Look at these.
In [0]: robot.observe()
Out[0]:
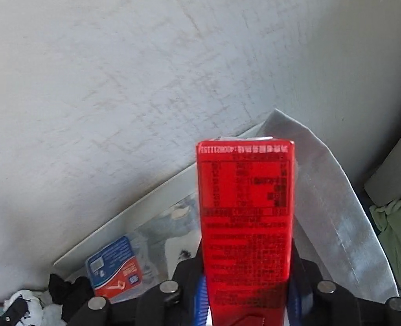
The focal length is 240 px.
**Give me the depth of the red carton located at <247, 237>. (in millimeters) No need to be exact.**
The distance between the lens and the red carton located at <247, 237> is 76 mm.

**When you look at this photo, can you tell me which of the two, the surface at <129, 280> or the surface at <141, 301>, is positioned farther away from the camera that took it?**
Given the surface at <129, 280> and the surface at <141, 301>, the farther one from the lens is the surface at <129, 280>.

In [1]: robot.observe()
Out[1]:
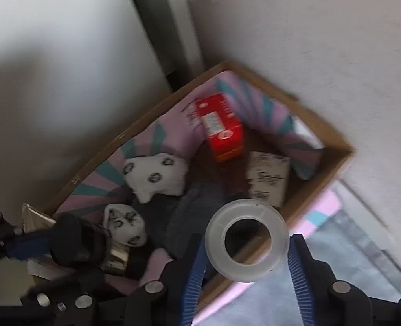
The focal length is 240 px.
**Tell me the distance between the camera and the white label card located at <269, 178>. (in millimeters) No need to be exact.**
The white label card located at <269, 178> has a depth from the camera of 254 mm.

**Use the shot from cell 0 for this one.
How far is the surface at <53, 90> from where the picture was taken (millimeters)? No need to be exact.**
The camera is separated from the surface at <53, 90> by 81 mm.

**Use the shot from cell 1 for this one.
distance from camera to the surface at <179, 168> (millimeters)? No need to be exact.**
Measured from the camera, the surface at <179, 168> is 260 mm away.

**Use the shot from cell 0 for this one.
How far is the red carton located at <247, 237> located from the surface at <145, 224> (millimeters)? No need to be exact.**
The direct distance between the red carton located at <247, 237> and the surface at <145, 224> works out to 140 mm.

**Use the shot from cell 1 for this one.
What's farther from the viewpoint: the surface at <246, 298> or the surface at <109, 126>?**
When the surface at <246, 298> and the surface at <109, 126> are compared by camera distance, the farther is the surface at <109, 126>.

